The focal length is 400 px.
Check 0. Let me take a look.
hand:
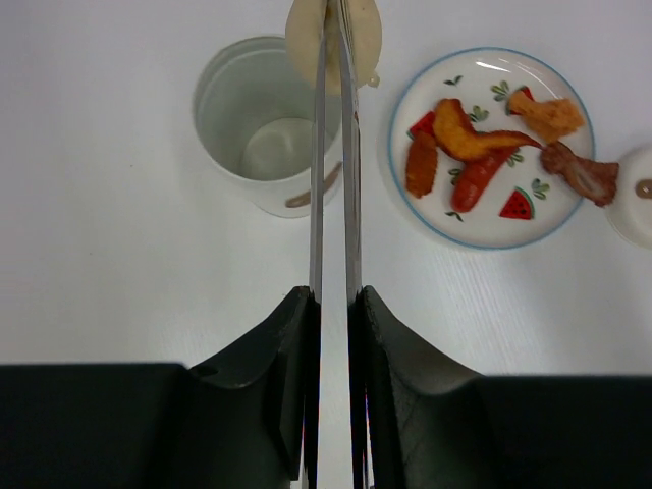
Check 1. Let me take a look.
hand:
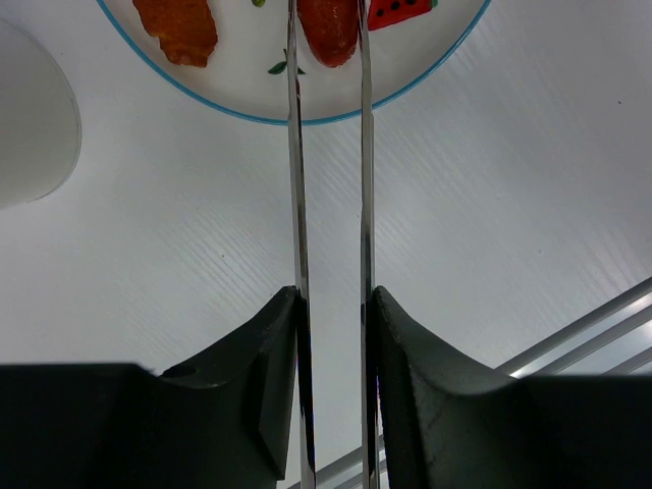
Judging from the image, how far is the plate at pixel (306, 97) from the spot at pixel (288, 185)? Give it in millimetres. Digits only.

51

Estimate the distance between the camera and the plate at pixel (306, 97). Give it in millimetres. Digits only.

208

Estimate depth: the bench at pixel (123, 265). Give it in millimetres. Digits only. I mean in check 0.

407

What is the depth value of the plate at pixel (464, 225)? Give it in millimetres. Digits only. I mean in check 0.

399

